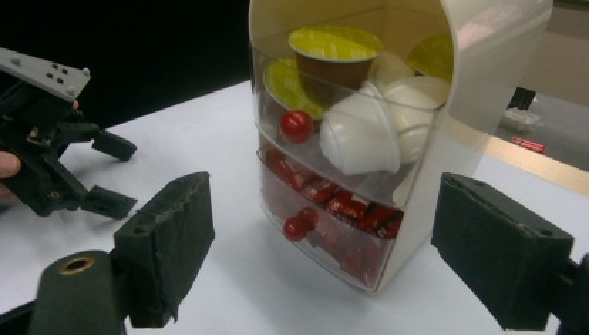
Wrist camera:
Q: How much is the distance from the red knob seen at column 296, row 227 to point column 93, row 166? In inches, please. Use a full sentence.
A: distance from the red knob seen at column 296, row 227 to point column 93, row 166 is roughly 10.8 inches
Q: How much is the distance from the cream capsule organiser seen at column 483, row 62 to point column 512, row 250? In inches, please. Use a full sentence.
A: distance from the cream capsule organiser seen at column 483, row 62 to point column 512, row 250 is roughly 3.7 inches
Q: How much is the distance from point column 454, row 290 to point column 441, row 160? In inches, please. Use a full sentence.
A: distance from point column 454, row 290 to point column 441, row 160 is roughly 5.3 inches
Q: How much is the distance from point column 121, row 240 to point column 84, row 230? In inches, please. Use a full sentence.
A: distance from point column 121, row 240 to point column 84, row 230 is roughly 10.6 inches
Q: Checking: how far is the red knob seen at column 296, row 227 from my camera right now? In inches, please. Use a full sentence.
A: Judging by eye, the red knob seen at column 296, row 227 is 8.2 inches from the camera.
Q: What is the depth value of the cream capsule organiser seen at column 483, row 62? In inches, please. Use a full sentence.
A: The distance between the lens and the cream capsule organiser seen at column 483, row 62 is 5.1 inches.
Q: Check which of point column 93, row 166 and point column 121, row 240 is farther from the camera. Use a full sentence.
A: Of point column 93, row 166 and point column 121, row 240, the more remote from the camera is point column 93, row 166.
